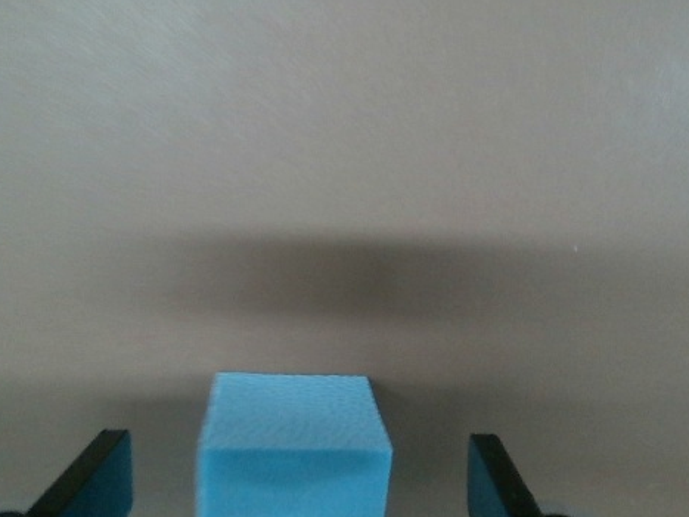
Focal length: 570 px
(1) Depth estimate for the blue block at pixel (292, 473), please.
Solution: 161 mm
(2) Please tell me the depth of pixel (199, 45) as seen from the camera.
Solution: 194 mm
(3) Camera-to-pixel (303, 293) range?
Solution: 215 mm
